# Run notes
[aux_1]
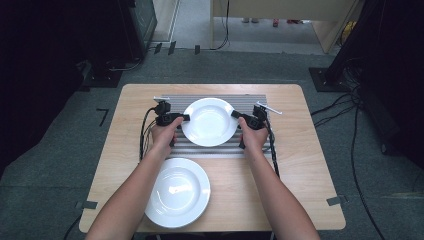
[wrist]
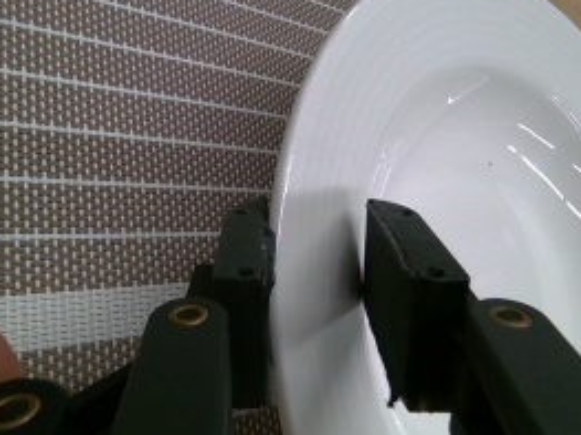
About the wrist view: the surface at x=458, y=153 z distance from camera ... 6.7 inches
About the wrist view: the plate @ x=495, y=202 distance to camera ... 7.1 inches
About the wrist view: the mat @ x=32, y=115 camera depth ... 4.2 inches
